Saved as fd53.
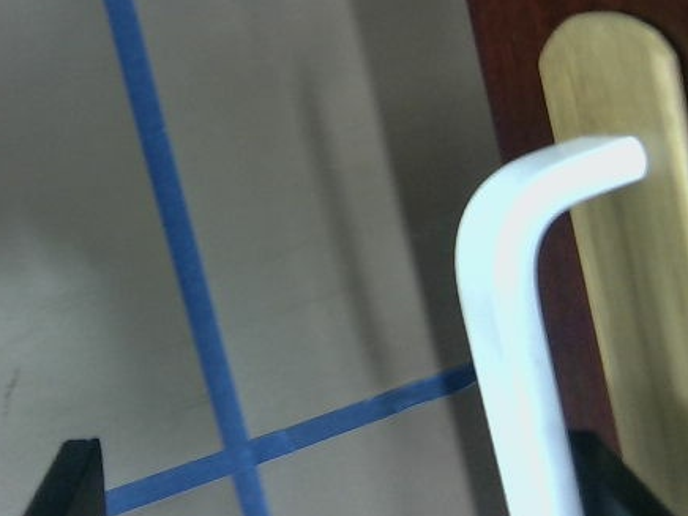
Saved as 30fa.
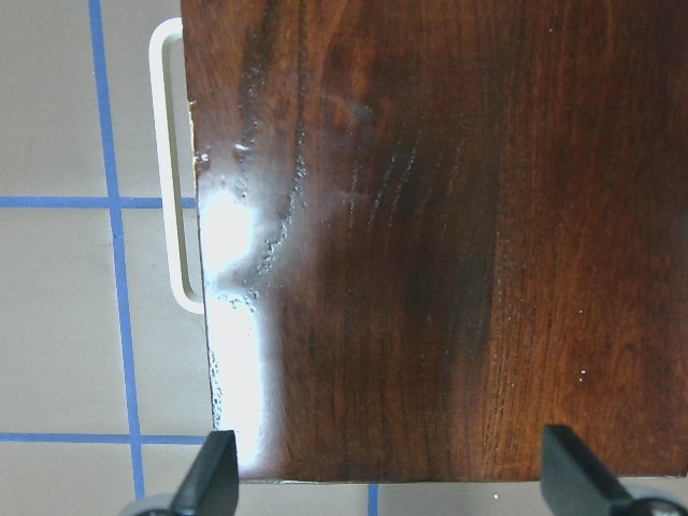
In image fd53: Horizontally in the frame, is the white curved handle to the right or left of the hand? Right
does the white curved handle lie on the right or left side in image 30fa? Left
